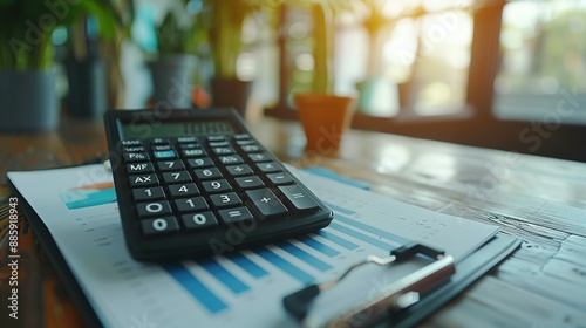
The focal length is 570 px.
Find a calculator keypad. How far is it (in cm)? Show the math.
Pixel: (208, 183)
Edge pixels: (128, 178), (318, 204)
Apparent size = √((318 - 128)² + (204 - 178)²) = 192 px
True size ≈ 11.5 cm
Distance = focal length × true size / apparent size = 570 × 11.5 / 192 = 34.1 cm
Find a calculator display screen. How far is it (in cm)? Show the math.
Pixel: (176, 129)
Edge pixels: (122, 130), (232, 127)
Apparent size = √((232 - 122)² + (130 - 127)²) = 110 px
True size ≈ 8.3 cm
Distance = focal length × true size / apparent size = 570 × 8.3 / 110 = 43.0 cm
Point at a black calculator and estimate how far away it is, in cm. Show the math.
Pixel: (200, 185)
Edge pixels: (109, 155), (327, 223)
Apparent size = √((327 - 109)² + (223 - 155)²) = 228 px
True size ≈ 13.5 cm
Distance = focal length × true size / apparent size = 570 × 13.5 / 228 = 33.8 cm
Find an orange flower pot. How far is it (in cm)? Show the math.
Pixel: (324, 120)
Edge pixels: (320, 94), (329, 155)
Apparent size = √((329 - 320)² + (155 - 94)²) = 62 px
True size ≈ 6.8 cm
Distance = focal length × true size / apparent size = 570 × 6.8 / 62 = 62.5 cm
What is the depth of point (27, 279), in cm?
28.9
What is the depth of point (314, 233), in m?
0.329
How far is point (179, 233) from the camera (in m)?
0.291
